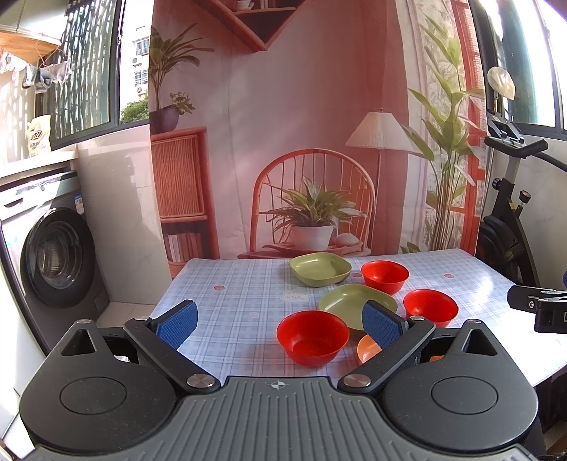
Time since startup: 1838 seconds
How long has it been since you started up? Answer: It has been 1838 seconds since I started up.
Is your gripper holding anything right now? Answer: No, my gripper's jaws are open and appear empty.
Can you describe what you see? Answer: I see a table with a checked cloth holding red, green and orange bowls, with my gripper in front, a washing machine on the left, an exercise machine on the right, and a pink backdrop showing a chair, plants and a lamp.
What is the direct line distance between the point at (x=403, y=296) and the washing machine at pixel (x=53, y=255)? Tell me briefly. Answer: I'd say 149.5 cm.
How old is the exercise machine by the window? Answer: I can't tell from the photo.
